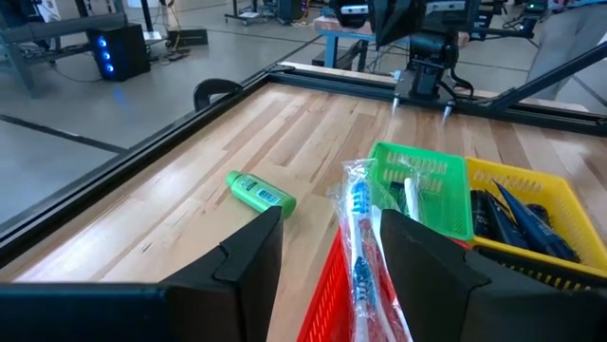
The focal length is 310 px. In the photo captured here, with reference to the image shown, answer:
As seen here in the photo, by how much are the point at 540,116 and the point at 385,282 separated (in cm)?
59.4

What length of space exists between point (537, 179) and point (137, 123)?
270.6cm

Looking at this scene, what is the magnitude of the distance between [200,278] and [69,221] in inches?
14.91

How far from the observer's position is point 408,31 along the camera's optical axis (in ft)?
1.361

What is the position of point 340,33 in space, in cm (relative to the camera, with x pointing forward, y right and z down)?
(166.8, 18.8, -76.1)

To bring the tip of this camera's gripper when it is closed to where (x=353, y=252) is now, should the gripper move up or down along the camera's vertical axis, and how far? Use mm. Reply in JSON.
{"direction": "down", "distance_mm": 44}

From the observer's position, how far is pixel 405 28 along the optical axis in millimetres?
411

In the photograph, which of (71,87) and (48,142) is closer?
(48,142)

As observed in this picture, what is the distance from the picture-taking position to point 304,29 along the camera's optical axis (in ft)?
16.971

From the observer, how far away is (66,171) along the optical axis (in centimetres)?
189.1

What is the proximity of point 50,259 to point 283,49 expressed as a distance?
15.385 ft

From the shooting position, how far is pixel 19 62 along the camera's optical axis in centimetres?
280.9

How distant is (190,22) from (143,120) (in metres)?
3.015

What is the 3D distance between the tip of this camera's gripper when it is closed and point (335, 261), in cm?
14.8

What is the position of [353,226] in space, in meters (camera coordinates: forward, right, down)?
(0.256, 0.040, 0.044)

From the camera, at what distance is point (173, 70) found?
11.916 feet

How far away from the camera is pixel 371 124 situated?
0.593 m

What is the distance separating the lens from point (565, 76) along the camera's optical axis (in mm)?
557

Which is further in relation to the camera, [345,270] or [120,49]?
[120,49]

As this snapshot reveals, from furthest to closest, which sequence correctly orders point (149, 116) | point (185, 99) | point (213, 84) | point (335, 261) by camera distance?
1. point (185, 99)
2. point (149, 116)
3. point (213, 84)
4. point (335, 261)

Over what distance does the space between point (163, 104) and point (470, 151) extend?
113.06 inches

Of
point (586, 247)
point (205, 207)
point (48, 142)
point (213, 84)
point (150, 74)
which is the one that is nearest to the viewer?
point (586, 247)

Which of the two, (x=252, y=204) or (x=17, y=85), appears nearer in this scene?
(x=252, y=204)

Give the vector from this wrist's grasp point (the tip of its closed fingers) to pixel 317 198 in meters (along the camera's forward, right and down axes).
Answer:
(0.292, 0.005, 0.013)

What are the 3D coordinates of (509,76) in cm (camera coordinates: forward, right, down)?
(340.9, 229.0, -108.7)

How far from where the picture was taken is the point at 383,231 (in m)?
0.105

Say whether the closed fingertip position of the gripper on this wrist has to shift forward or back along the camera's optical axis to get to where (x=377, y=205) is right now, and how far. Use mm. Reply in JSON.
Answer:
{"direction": "forward", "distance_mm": 169}
